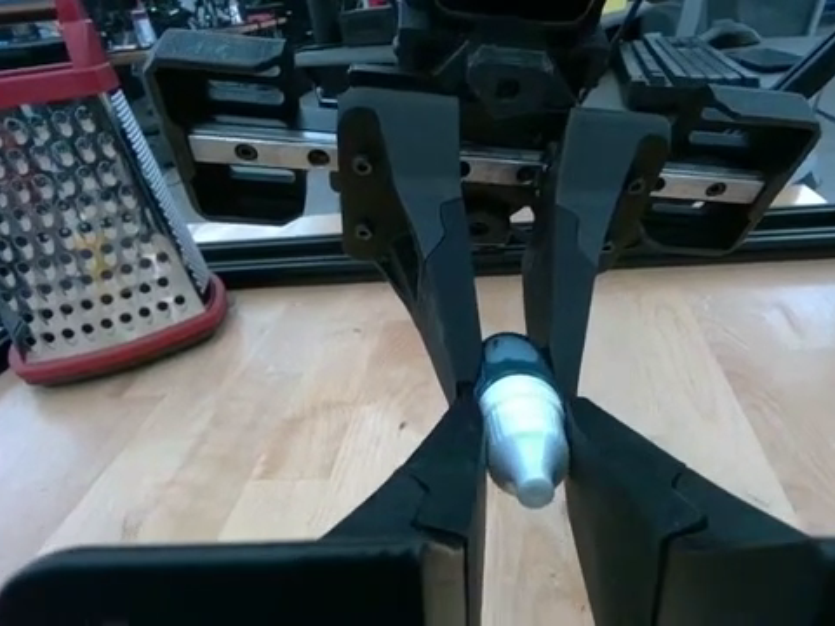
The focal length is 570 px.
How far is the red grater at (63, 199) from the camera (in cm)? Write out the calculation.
Real size ≈ 19.8 cm
Edges: (10, 72), (133, 364)
Size in pixels = sqrt((133 - 10)^2 + (364 - 72)^2) = 317 px
Depth = focal length * real size / size in pixels = 570 * 19.8 / 317 = 35.6 cm
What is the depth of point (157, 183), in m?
0.401
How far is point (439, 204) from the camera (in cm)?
13.3
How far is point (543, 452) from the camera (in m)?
0.089
